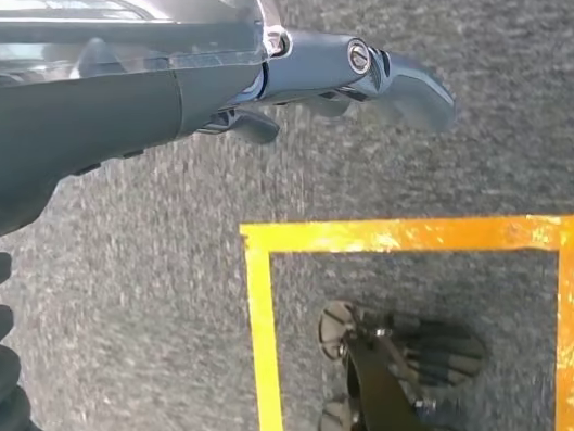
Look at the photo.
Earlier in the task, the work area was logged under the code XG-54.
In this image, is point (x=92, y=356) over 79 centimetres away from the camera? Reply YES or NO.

NO

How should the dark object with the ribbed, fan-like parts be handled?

grip it gently but firmly

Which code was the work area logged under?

XG-54

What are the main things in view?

robot hand, carpet, coloured tape, dark ribbed object

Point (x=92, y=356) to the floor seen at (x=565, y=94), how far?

Approx. 60 centimetres

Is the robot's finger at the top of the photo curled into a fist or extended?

extended

